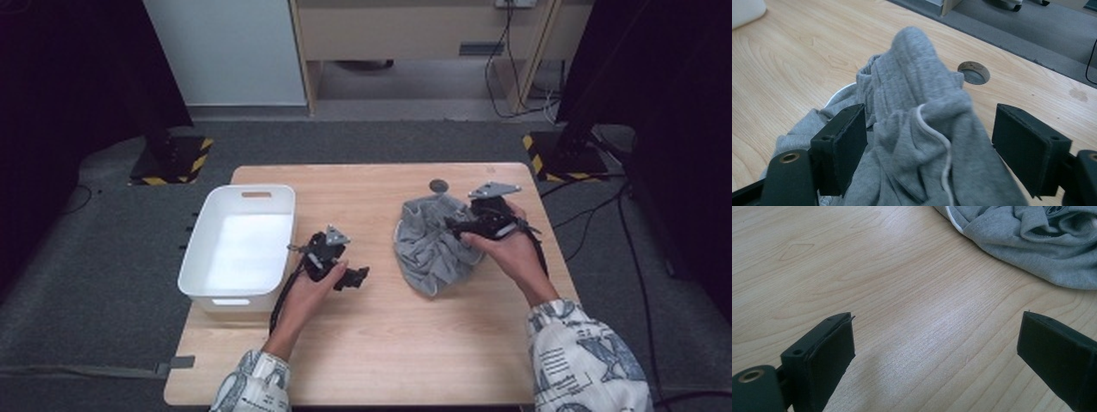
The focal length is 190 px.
Operator: Let me check the distance from the garment near (921, 129) to the surface at (1017, 71). Use inches. Tell me briefly.
Robot: Around 9.7 inches, point to point.
Operator: Between the surface at (746, 20) and the surface at (791, 35), what's the distance in inches? Tell me briefly.
Robot: Roughly 3.1 inches in a straight line.
Operator: Need the farther of the garment near (921, 129) and the surface at (791, 35) from the camera. Tell me briefly.
Robot: The surface at (791, 35), by depth.
Operator: Give me the range from the camera to the surface at (1024, 177). Use inches. Tell me briefly.
Robot: I'd estimate 3.0 inches.
